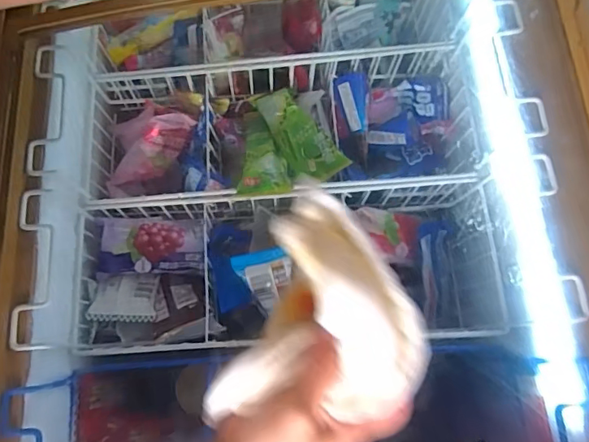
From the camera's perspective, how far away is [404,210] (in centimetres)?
69.7

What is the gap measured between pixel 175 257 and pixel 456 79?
0.46 meters

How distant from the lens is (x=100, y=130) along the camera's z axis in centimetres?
70.0

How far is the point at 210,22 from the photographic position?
71.6 cm

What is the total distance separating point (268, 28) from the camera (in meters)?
0.77

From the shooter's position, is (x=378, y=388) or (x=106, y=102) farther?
(x=106, y=102)

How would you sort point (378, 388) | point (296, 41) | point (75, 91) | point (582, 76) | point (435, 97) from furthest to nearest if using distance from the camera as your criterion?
1. point (296, 41)
2. point (435, 97)
3. point (75, 91)
4. point (582, 76)
5. point (378, 388)

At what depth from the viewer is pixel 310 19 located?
2.484ft

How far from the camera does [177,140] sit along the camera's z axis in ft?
2.35

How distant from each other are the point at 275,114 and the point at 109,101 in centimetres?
26.3

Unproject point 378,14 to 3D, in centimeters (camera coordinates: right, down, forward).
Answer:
(13.5, -33.8, 78.5)

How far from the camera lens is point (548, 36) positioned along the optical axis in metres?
0.55

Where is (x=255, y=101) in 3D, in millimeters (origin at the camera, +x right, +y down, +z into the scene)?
(-60, -183, 731)

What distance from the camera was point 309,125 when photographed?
67.5 centimetres

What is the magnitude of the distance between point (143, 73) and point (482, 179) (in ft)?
1.57

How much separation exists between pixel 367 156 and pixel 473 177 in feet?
0.47

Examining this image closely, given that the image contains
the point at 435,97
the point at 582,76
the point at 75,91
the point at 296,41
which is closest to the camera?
the point at 582,76

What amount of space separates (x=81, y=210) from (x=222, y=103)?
0.25m

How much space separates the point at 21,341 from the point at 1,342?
21mm

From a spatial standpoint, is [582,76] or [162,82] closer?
[582,76]

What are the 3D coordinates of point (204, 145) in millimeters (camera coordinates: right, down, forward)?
(-127, -106, 672)

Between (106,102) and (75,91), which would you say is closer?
(75,91)

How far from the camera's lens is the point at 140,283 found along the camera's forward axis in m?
0.67
